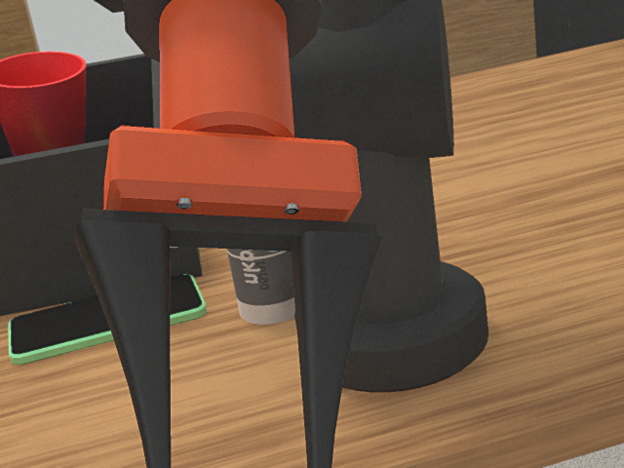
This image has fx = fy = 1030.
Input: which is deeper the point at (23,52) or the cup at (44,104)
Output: the point at (23,52)
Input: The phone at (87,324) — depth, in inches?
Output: 29.3 inches
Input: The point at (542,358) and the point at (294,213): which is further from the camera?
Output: the point at (542,358)
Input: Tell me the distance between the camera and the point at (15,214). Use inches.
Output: 30.3 inches
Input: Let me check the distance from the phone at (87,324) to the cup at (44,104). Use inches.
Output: 9.9 inches
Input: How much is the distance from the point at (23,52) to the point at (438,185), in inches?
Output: 131.7 inches
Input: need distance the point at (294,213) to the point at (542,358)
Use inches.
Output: 13.6 inches
